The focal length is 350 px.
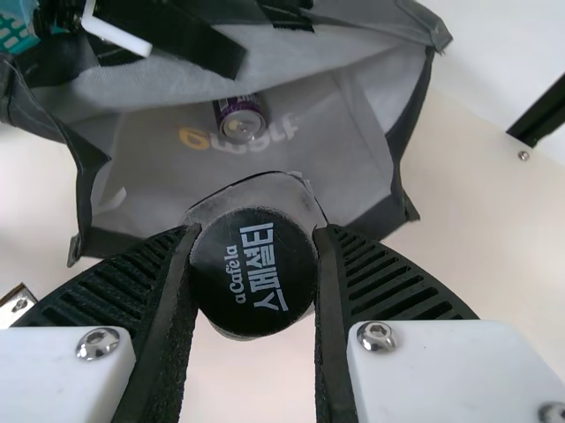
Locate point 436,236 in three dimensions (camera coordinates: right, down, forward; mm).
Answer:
(187, 31, 422)

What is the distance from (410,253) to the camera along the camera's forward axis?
0.415 m

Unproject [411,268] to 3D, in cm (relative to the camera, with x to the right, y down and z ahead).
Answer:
(3.3, 1.5, 8.9)

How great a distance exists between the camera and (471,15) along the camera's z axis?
0.392 m

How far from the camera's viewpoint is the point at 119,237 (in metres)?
0.361

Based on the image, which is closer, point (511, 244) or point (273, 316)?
point (273, 316)

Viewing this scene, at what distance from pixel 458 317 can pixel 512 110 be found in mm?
477

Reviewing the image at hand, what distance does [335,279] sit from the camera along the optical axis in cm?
8.9

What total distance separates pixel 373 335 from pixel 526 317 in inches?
16.67

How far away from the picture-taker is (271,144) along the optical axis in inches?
16.65

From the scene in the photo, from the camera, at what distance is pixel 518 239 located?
41.9 cm

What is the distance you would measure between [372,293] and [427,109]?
473 millimetres

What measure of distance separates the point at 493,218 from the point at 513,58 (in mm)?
189

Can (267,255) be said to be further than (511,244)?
No

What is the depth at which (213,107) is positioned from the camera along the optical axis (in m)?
0.436

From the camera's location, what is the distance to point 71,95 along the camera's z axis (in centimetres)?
21.7

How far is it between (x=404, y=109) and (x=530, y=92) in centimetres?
29.5

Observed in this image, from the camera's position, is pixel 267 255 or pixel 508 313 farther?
pixel 508 313

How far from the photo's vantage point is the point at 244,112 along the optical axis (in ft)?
1.307

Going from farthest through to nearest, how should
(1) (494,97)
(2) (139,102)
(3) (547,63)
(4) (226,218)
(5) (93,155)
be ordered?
(1) (494,97) → (3) (547,63) → (2) (139,102) → (5) (93,155) → (4) (226,218)

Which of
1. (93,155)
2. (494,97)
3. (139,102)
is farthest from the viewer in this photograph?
(494,97)

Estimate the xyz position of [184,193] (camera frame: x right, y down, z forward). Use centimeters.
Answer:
(-10.9, -1.9, 38.2)

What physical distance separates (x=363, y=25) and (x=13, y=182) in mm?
462
